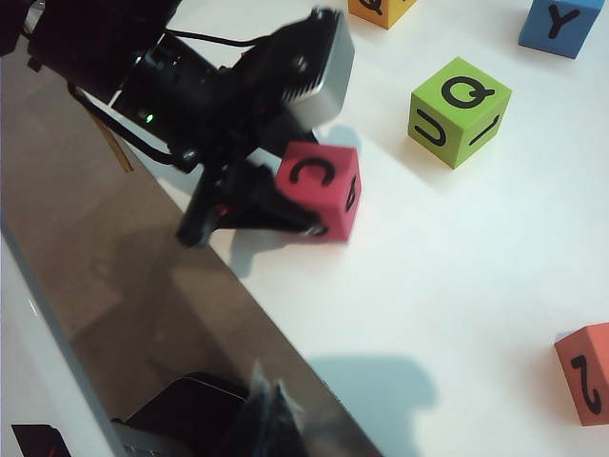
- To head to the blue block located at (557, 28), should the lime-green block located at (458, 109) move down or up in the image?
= up
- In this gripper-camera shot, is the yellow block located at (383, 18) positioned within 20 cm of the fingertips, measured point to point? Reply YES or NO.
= NO
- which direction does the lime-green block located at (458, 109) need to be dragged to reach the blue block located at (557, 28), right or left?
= right
